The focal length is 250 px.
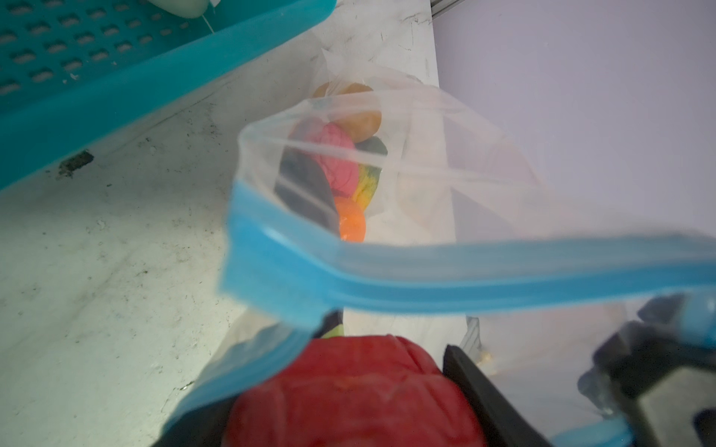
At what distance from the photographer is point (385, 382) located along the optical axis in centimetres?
7.3

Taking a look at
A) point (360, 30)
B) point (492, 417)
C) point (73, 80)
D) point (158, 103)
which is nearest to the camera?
point (492, 417)

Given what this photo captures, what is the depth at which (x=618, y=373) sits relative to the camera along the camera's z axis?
2.56 inches

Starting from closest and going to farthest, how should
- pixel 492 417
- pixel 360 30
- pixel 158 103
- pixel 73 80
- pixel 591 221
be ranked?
1. pixel 492 417
2. pixel 158 103
3. pixel 73 80
4. pixel 360 30
5. pixel 591 221

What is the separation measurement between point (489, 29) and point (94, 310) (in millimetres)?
713

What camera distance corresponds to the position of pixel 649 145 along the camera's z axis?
1.375ft

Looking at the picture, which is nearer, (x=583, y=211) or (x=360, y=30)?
(x=360, y=30)

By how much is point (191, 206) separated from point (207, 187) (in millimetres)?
19

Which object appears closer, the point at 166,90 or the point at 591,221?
the point at 166,90

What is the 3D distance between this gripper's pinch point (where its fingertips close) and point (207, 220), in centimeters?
16.1

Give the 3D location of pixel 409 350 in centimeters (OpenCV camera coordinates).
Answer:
(2.0, 4.2, 8.6)

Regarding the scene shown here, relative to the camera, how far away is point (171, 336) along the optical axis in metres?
0.177

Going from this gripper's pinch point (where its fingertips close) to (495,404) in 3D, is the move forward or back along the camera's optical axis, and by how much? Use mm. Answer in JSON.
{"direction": "back", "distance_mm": 27}

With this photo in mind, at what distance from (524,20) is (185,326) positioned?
27.41 inches

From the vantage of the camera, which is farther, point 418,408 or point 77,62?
point 77,62

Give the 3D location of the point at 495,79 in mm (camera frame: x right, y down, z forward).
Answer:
(305, -280, 532)

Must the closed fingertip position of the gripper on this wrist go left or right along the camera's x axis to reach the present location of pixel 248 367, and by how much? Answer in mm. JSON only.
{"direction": "left", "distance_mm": 32}

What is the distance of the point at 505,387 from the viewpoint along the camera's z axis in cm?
41.8

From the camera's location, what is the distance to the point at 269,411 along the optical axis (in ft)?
0.213

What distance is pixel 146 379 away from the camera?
6.56 inches

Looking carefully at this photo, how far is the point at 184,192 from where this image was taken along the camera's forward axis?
187 millimetres

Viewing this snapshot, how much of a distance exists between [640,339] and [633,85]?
0.580 meters

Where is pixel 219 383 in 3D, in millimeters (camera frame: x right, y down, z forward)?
(-39, 45, 74)

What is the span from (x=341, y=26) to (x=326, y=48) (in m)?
0.048

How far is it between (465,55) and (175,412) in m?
0.693

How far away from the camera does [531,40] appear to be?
484mm

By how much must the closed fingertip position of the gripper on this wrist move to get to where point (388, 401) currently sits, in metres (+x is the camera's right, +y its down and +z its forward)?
(0.011, -0.006, -0.027)
